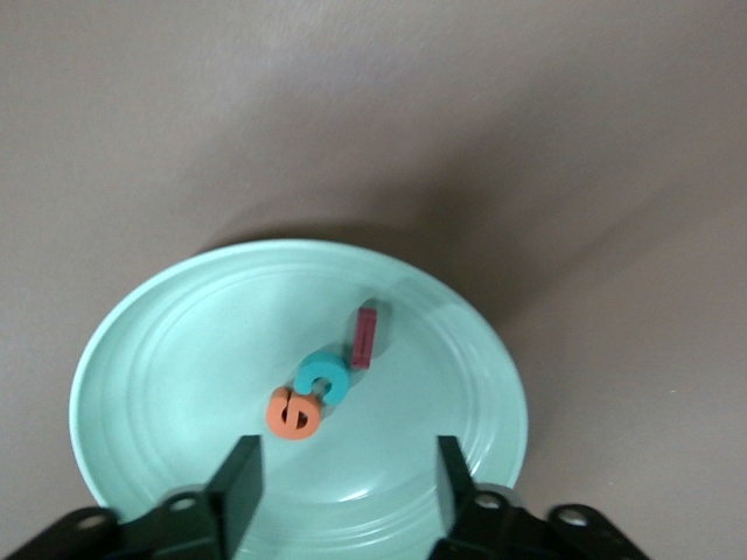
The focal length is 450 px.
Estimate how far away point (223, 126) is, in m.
0.17
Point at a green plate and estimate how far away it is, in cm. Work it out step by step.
Position in the image: (182, 366)
Endpoints: (71, 400), (524, 400)
Size in the image = 524 − 71 = 453 px
Real size ≈ 18.7 cm
Depth = focal length × real size / size in the image = 450 × 18.7 / 453 = 18.6 cm
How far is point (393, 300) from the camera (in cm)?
18.8
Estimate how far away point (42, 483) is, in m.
0.23
